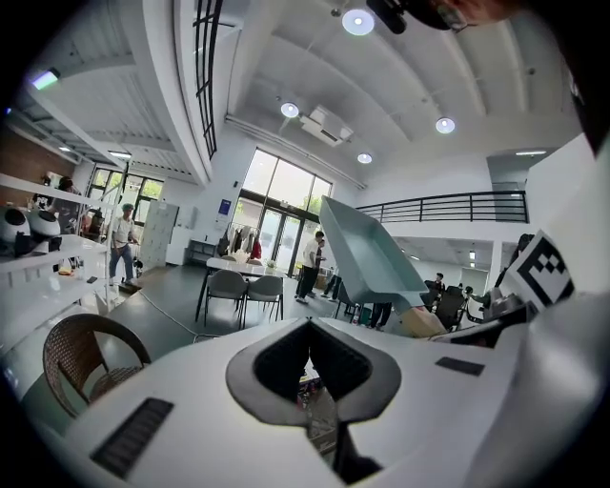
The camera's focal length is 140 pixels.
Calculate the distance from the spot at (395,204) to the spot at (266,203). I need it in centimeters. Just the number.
444
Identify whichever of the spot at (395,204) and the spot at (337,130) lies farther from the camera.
spot at (395,204)
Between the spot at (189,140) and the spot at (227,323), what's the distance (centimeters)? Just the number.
299
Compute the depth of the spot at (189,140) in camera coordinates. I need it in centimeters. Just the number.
172
